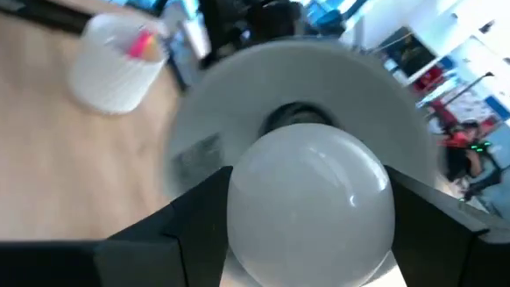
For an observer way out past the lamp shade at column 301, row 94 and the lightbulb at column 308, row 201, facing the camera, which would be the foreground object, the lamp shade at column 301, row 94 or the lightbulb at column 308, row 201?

the lamp shade

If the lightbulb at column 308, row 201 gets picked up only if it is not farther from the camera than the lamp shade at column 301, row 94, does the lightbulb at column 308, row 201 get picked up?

yes

